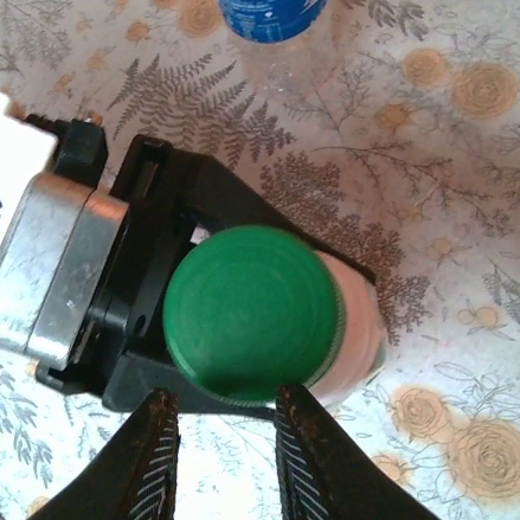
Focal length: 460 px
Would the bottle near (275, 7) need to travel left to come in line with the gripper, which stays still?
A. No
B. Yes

B. Yes

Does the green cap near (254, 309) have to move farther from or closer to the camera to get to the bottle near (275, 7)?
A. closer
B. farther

B. farther

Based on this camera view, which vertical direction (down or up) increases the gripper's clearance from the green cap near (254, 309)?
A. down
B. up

A. down

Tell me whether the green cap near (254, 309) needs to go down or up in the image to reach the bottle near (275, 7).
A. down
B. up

B. up

